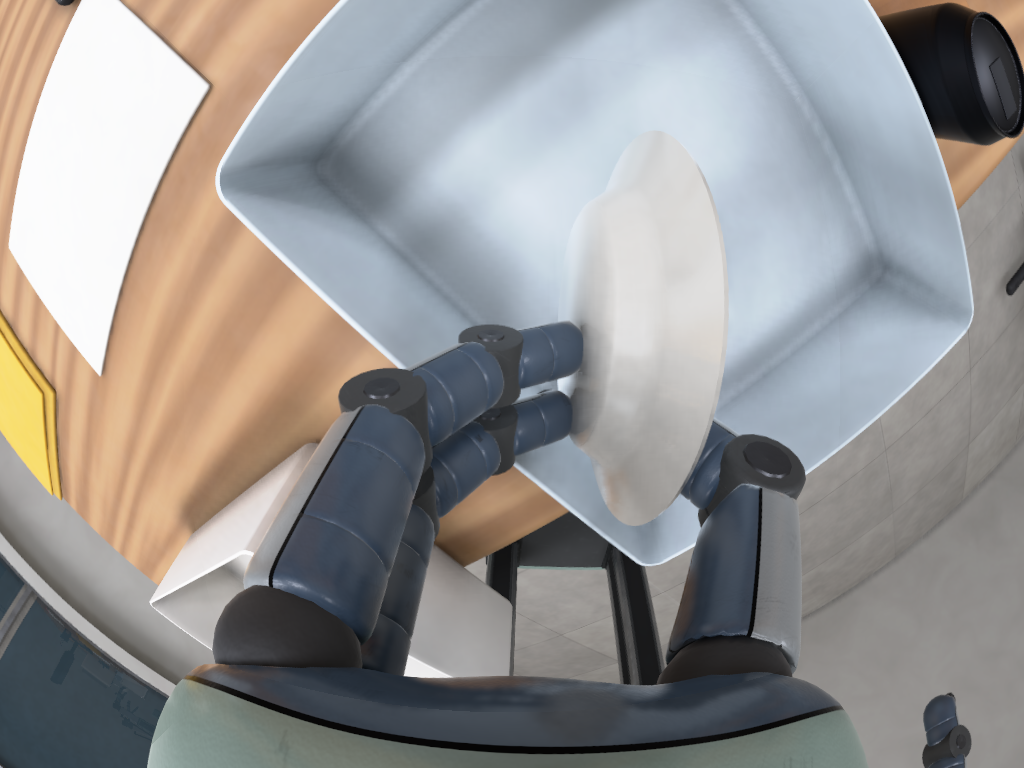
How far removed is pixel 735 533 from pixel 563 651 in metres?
2.477

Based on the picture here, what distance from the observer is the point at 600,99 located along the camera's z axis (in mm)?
170

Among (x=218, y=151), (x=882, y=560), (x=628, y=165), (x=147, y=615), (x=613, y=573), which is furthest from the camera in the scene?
(x=882, y=560)

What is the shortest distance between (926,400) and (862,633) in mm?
1541

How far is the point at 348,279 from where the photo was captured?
0.155 meters

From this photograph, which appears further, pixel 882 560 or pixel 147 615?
pixel 882 560

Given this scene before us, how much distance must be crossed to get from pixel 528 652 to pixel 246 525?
7.635ft

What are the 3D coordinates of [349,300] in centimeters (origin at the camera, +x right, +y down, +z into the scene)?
(-6.1, -3.1, 14.7)

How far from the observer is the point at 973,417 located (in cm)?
115.7

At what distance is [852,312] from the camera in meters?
0.203

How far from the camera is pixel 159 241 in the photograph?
0.210 m

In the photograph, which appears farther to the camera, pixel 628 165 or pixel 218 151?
pixel 218 151

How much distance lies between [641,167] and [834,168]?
0.188 m

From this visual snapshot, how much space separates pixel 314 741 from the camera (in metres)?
0.022

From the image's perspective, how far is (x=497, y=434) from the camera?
0.356 feet

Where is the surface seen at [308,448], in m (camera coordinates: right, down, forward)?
(-0.147, 0.047, 0.276)

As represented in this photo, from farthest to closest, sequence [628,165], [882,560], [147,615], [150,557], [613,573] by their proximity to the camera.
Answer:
[882,560], [147,615], [613,573], [150,557], [628,165]

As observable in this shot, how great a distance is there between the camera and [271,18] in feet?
0.471

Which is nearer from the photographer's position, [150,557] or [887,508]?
[150,557]

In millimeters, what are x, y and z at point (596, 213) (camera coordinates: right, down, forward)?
(22, -44, 101)

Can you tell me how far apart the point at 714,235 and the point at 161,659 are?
2.691 metres

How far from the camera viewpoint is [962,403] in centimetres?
112.3

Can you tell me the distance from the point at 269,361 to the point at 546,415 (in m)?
0.225
